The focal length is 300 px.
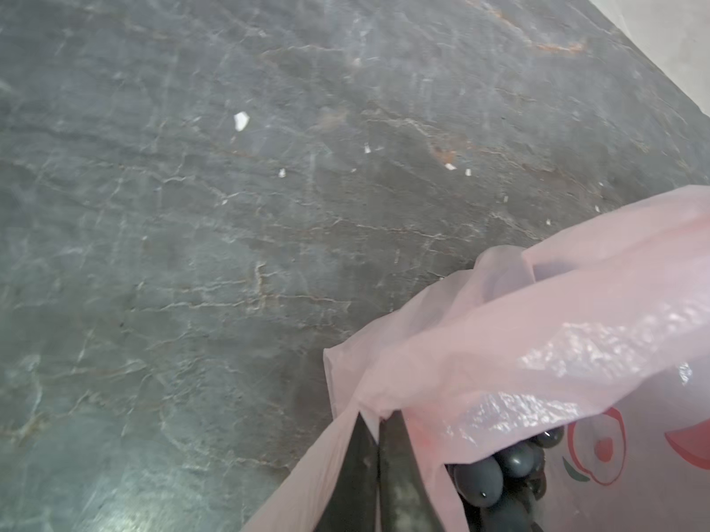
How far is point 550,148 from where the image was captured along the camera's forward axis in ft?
0.734

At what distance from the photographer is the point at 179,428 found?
0.441 feet

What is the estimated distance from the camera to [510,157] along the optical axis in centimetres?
21.1

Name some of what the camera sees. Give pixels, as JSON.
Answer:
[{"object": "plastic bag", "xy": [600, 322]}]

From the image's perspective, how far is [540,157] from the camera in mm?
219

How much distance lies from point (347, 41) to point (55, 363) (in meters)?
0.216

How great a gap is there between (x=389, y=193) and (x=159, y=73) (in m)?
0.133

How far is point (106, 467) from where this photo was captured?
0.416 ft

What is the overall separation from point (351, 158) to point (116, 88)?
0.118 metres

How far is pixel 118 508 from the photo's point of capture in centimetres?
12.6

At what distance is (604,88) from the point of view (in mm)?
259

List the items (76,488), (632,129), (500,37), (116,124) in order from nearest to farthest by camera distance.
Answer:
(76,488), (116,124), (500,37), (632,129)

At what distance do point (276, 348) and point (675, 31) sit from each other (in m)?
0.490

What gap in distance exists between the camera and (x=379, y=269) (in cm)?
16.9

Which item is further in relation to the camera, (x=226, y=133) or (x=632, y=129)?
(x=632, y=129)

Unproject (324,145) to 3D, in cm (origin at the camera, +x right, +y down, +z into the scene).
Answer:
(-1.7, -6.6, 17.4)

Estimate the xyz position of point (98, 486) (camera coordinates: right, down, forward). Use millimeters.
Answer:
(-97, 78, 125)

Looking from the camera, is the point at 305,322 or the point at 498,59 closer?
the point at 305,322
